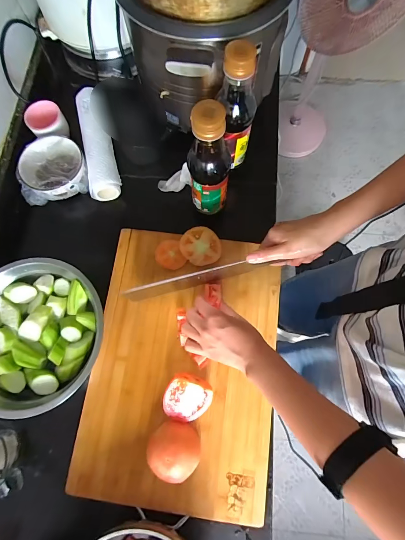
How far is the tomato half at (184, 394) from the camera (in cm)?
44.1
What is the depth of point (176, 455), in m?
0.395
